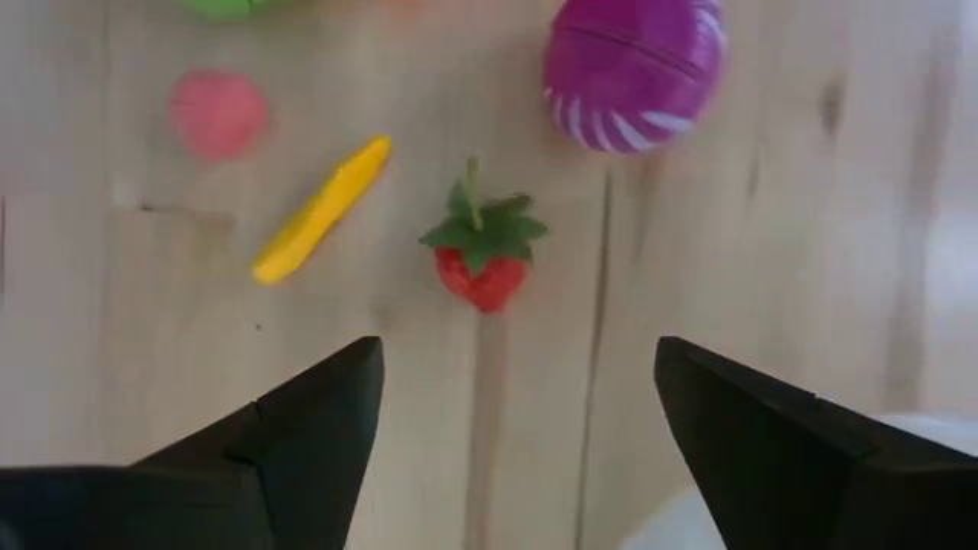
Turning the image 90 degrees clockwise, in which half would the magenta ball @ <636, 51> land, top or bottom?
Bottom.
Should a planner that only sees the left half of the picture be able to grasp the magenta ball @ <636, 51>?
No.
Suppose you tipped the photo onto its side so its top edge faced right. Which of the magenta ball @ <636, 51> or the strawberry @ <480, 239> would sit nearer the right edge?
The magenta ball.
